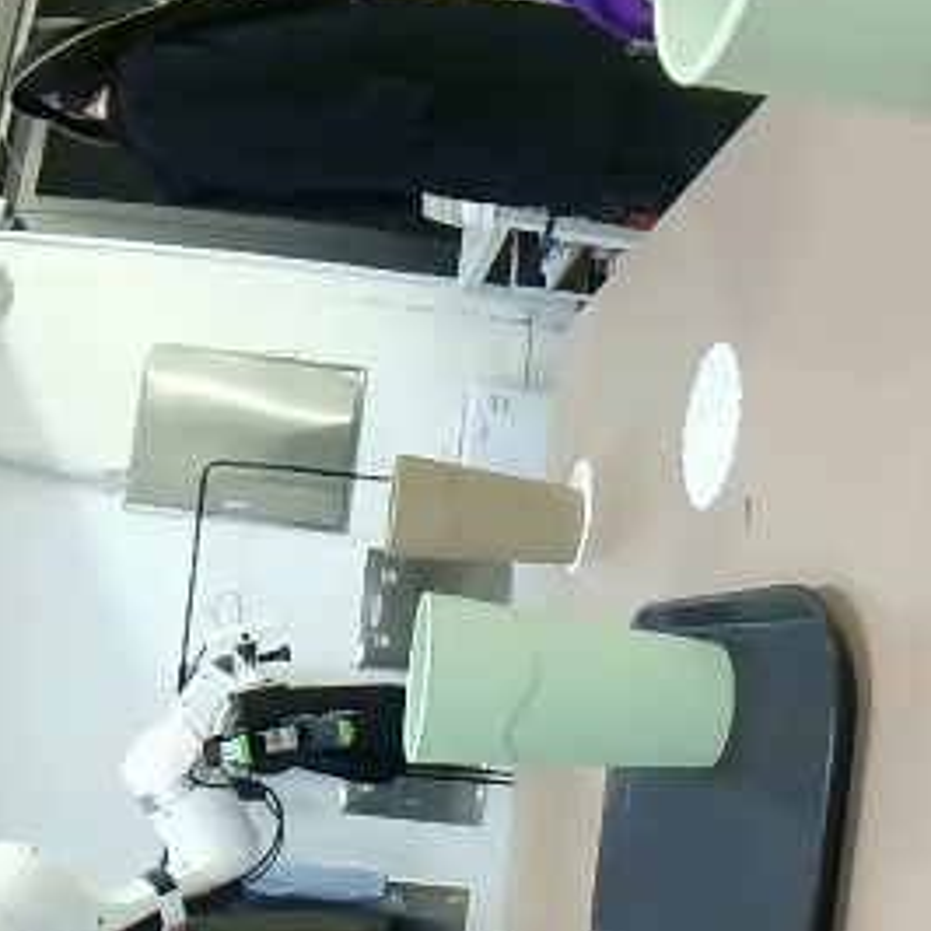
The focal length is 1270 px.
I want to know how far the tan cup near (470, 516) is from the camera.
101.1 cm

how far is it the mint cup near (516, 691) to the tan cup near (470, 516)
43.0 cm

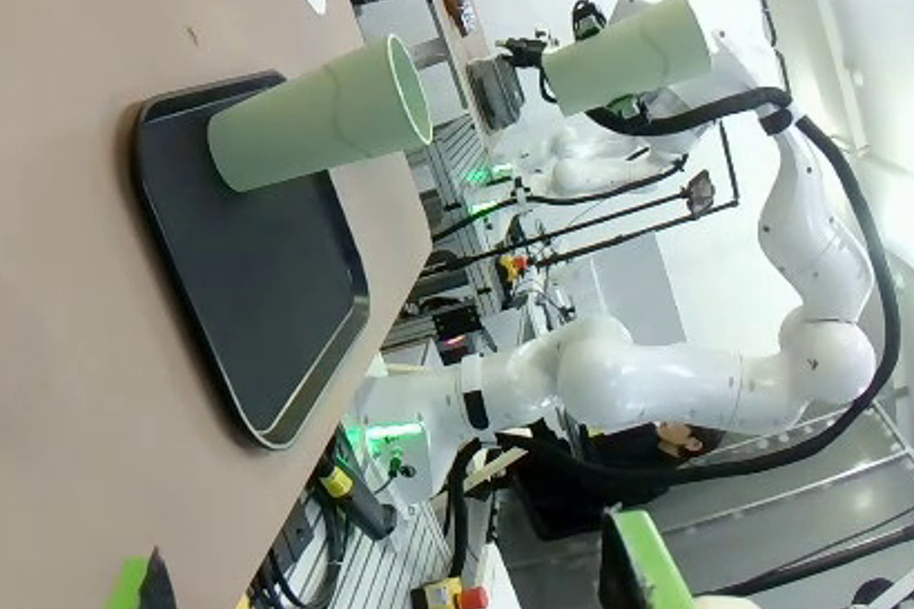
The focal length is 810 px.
I want to know how far the mint cup near (355, 110) is from the camera.
54.7 cm

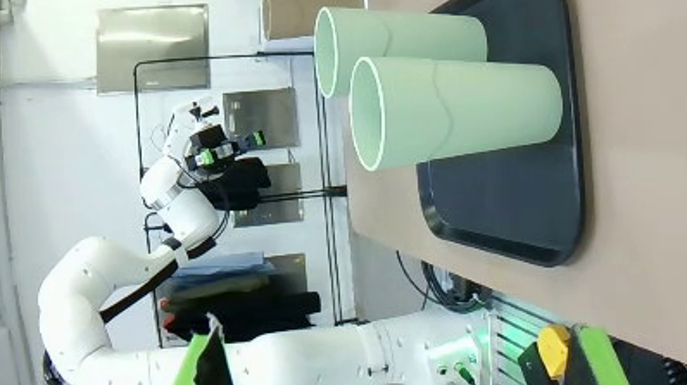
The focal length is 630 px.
I want to know how far the mint cup near (418, 109) is from the camera.
44.5 cm

